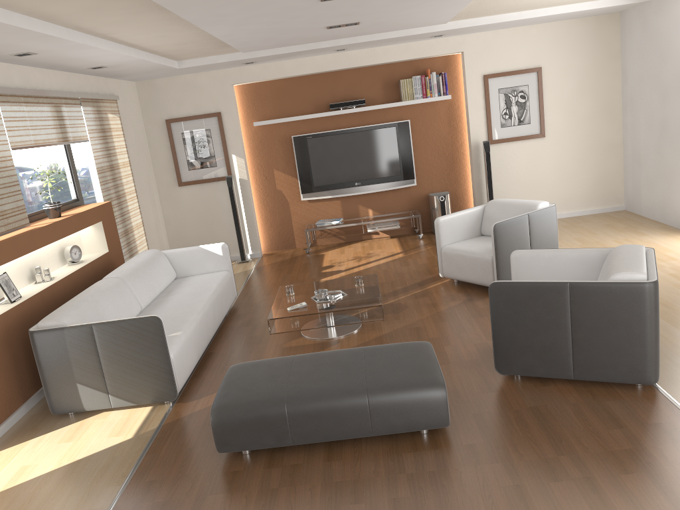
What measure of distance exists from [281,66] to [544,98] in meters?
3.40

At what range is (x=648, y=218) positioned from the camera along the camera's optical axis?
23.9 feet

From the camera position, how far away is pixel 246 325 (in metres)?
5.42

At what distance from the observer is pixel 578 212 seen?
26.0 ft

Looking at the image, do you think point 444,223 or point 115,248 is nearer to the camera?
point 444,223

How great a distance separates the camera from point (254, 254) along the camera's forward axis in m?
8.11

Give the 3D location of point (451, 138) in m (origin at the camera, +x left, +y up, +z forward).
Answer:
(-1.51, 1.58, 7.98)

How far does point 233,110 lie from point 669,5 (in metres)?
5.15

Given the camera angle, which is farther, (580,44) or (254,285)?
(580,44)

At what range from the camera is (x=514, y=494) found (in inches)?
105

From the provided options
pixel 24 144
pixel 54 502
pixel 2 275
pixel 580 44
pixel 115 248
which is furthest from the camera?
pixel 580 44

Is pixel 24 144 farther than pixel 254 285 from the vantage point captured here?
No

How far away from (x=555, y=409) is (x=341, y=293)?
2.07m

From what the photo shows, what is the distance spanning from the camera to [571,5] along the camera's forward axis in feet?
21.6

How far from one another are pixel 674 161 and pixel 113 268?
243 inches

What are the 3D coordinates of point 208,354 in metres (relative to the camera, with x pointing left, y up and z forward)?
(1.08, -0.82, 4.83)

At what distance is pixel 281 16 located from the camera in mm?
4374

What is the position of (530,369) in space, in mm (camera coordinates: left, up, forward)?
(-1161, -699, 3595)

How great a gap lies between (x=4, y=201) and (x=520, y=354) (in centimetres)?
386

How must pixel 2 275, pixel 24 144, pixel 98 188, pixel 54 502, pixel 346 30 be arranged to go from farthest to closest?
pixel 98 188
pixel 346 30
pixel 24 144
pixel 2 275
pixel 54 502

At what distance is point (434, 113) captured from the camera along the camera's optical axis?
25.9 feet

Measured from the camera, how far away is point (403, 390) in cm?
311

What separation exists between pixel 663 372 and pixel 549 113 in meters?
4.89
